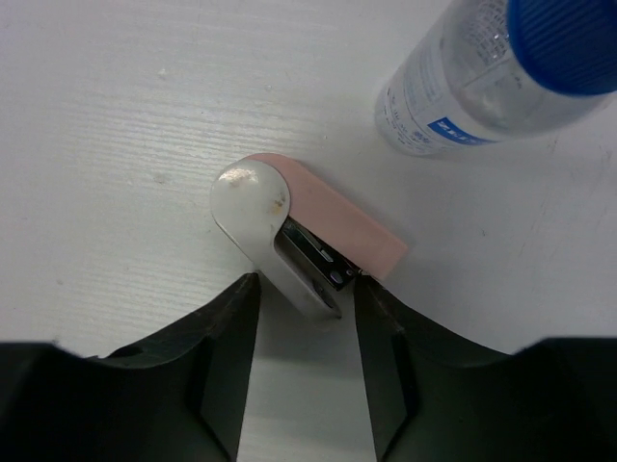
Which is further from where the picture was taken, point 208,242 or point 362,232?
point 208,242

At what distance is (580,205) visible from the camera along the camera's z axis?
146 millimetres

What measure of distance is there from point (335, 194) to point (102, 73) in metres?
0.100

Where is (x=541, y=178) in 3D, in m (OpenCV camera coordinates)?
(0.091, -0.020, 0.145)

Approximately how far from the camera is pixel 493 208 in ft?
0.482

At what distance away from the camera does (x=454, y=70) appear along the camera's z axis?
6.7 cm

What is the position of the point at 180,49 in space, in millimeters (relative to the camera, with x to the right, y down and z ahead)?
(-46, -67, 140)

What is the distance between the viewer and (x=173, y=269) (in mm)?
152

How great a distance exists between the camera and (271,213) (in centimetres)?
12.2

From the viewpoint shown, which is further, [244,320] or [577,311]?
[577,311]

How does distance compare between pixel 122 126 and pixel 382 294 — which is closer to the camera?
pixel 382 294

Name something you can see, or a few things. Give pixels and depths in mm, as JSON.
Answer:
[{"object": "bench", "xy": [116, 144], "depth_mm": 145}, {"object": "bottle", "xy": [463, 87], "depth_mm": 68}]

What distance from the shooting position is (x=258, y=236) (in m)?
0.123

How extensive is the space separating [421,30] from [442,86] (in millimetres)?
80

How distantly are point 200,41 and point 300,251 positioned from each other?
0.086m

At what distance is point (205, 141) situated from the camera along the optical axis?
145 mm

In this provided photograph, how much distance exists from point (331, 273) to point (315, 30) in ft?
0.291

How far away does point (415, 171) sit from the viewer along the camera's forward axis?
0.145m
